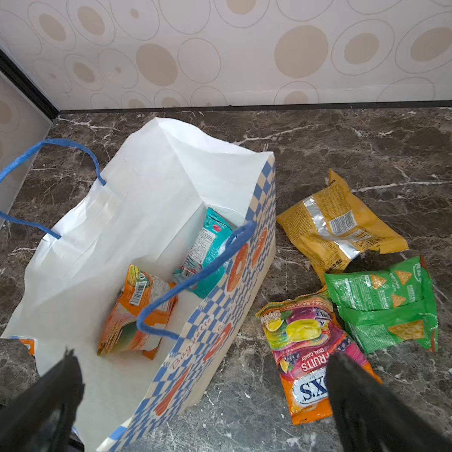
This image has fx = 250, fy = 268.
Question: What's the straight-line gap from fingertip to the yellow packet seen at x=330, y=225?
[A] 220 mm [B] 391 mm [C] 696 mm
Answer: B

Question: Quick one: lateral offset from the jaws to the green packet seen at x=362, y=290?
[A] 231 mm left [B] 231 mm right
Answer: B

Question: Would the hand remain short of the green packet seen at x=362, y=290 following a 100 mm forward move along its axis?
[A] No [B] Yes
Answer: B

